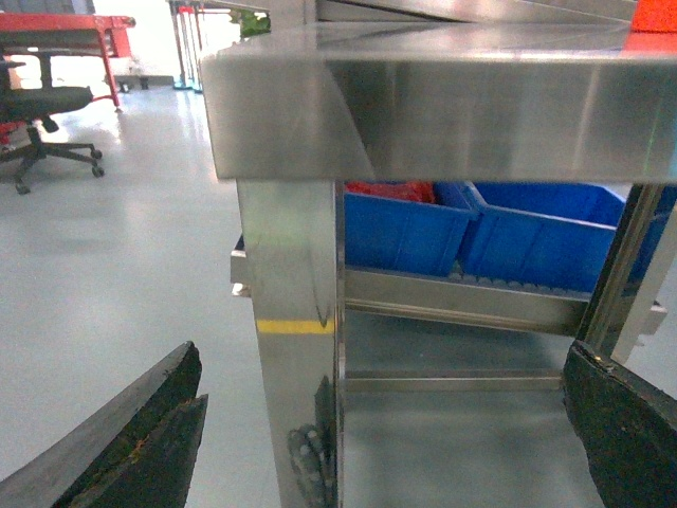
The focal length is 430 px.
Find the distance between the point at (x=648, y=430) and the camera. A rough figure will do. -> Approximately 7 cm.
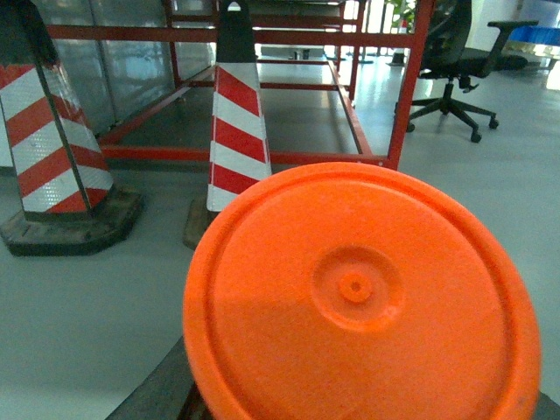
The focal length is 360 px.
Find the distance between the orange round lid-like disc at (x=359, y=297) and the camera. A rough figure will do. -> Approximately 7 cm.
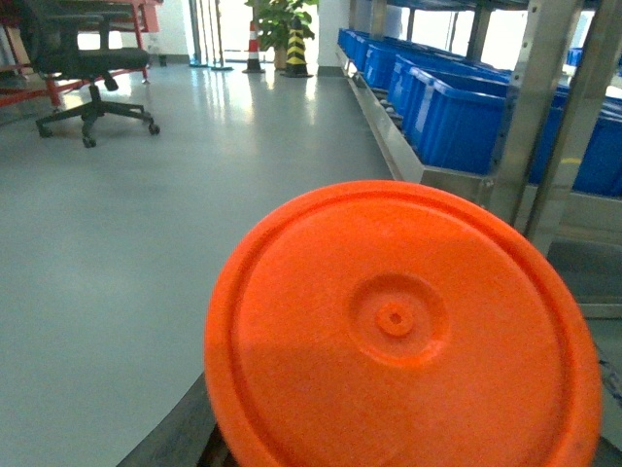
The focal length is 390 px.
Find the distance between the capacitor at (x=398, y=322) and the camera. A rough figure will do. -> Approximately 7 cm.
